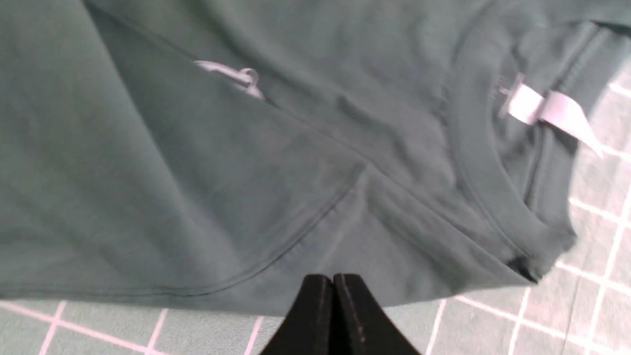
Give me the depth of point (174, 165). 26.8 centimeters.
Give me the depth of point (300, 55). 28.9 centimeters.
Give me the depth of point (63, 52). 26.0 centimeters.
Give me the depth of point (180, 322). 26.5 centimeters.
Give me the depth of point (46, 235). 24.8 centimeters.
